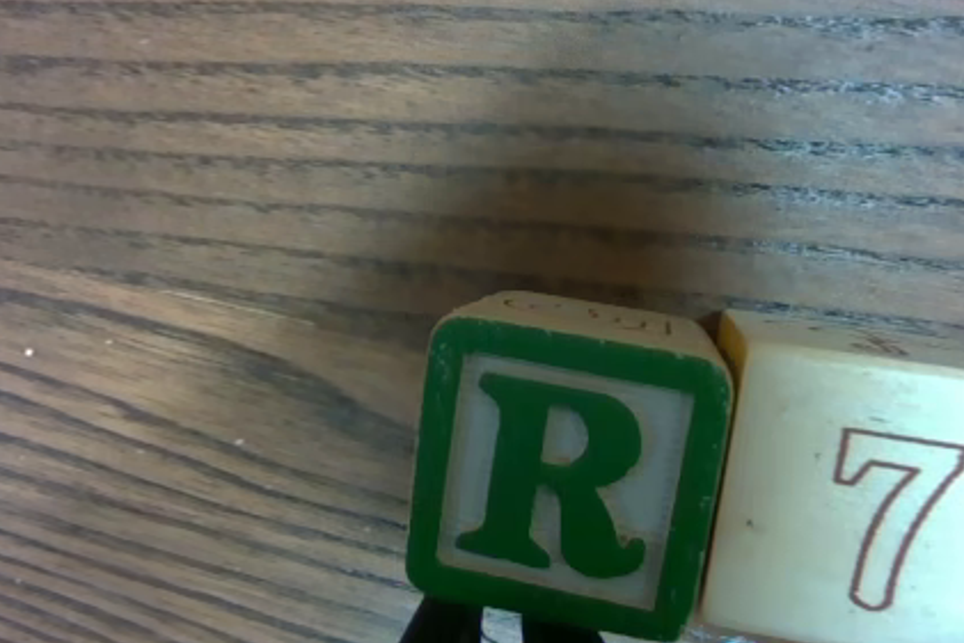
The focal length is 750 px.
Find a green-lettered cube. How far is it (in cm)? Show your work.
Pixel: (575, 403)
Opposite edges: (419, 437), (717, 487)
Apparent size = √((717 − 419)² + (487 − 437)²) = 302 px
Physical size ≈ 3.0 cm
Depth = focal length × physical size / apparent size = 750 × 3.0 / 302 = 7.5 cm
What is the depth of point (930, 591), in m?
0.070
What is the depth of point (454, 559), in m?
0.076
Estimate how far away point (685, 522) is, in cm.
7.2
